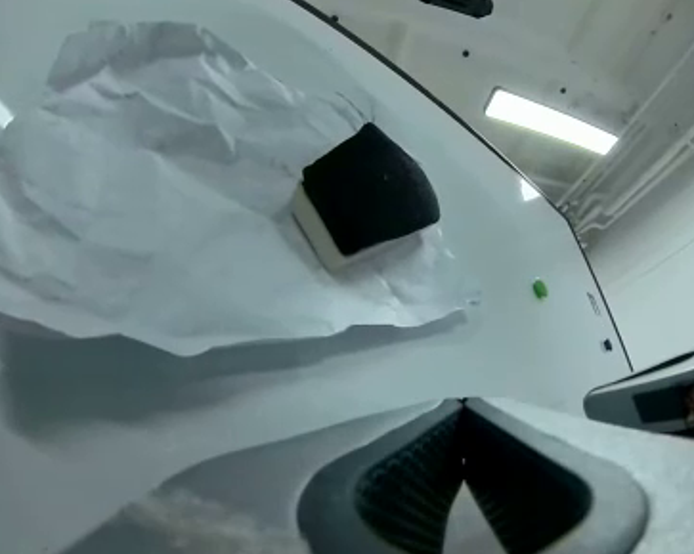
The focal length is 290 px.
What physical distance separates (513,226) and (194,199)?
1.344 feet

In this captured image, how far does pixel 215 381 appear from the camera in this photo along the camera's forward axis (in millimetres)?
124

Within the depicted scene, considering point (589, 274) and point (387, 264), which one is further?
point (589, 274)

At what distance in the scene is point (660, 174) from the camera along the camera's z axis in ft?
5.196

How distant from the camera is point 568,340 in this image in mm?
321

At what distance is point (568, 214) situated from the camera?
2580mm

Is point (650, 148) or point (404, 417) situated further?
point (650, 148)

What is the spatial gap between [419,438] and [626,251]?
12.416 ft

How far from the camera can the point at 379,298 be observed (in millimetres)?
185

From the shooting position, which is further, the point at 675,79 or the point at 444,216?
the point at 675,79

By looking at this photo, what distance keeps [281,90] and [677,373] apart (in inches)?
12.80

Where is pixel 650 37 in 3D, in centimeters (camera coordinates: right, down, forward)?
(261.7, -231.8, 112.1)

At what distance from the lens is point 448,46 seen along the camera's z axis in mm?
1813

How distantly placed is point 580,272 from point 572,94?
271.7cm

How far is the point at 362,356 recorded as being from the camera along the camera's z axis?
0.165m

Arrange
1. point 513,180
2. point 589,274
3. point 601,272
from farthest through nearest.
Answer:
1. point 601,272
2. point 589,274
3. point 513,180

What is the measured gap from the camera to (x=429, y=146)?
13.28 inches

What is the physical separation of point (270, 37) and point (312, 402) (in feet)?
1.058

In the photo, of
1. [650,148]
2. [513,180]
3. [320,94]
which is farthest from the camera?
[650,148]

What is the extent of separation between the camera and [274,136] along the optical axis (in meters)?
0.194

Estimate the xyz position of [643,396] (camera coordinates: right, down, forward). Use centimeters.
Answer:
(15.4, 7.4, 9.8)

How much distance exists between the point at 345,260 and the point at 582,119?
89.74 inches

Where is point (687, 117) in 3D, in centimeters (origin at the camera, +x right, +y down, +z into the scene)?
(314.9, -157.7, 122.3)
